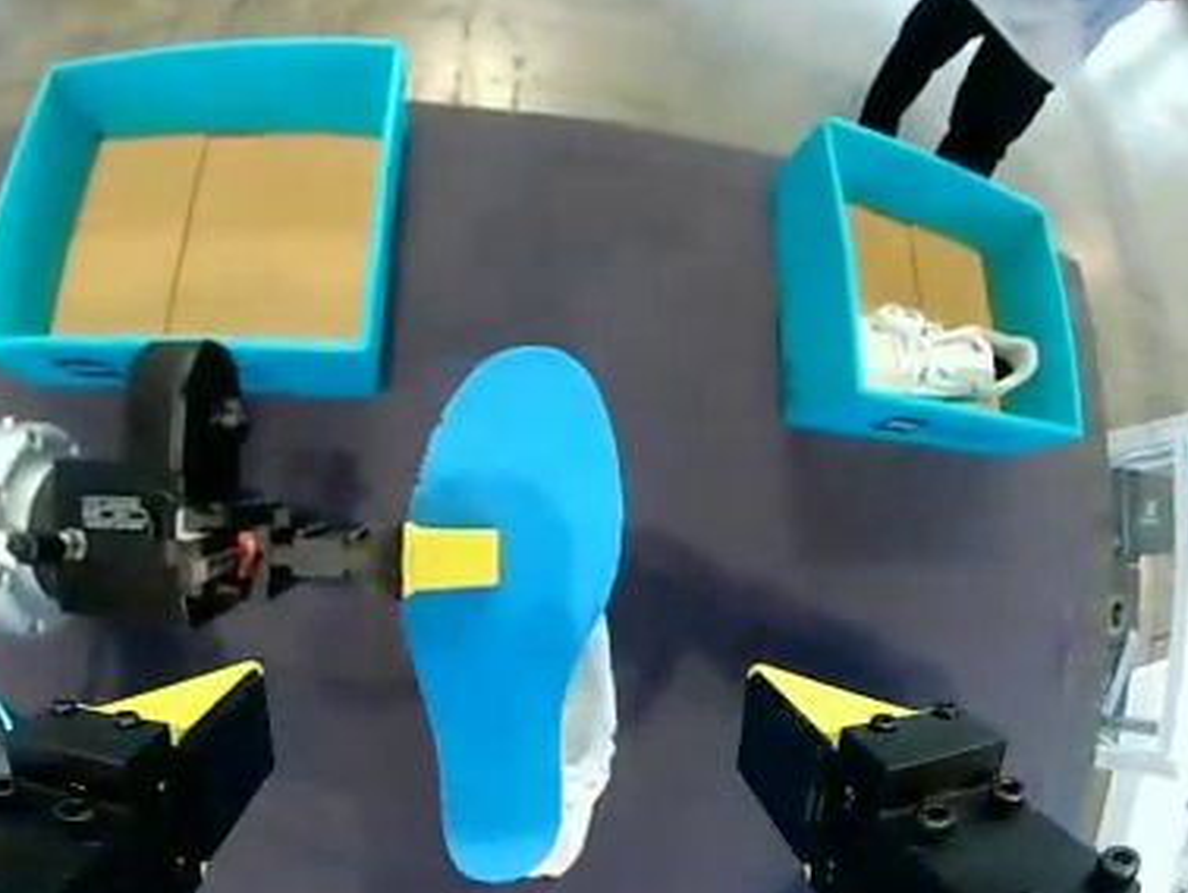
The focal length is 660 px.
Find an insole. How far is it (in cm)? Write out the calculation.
Position in the image: (523, 451)
Endpoints: (403, 607), (598, 619)
Size in the image = sqrt((598 - 403)^2 + (619 - 607)^2) = 195 px
Physical size: about 8.1 cm
Distance = focal length * physical size / size in the image = 660 * 8.1 / 195 = 27.4 cm
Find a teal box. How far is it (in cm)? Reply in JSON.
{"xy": [853, 168], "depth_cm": 63.4}
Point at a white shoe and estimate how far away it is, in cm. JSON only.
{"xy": [916, 356], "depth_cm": 57.9}
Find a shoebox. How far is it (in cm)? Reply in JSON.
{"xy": [196, 190], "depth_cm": 60.4}
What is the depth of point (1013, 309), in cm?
67.4
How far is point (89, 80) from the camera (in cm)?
49.2
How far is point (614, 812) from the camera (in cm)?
56.1
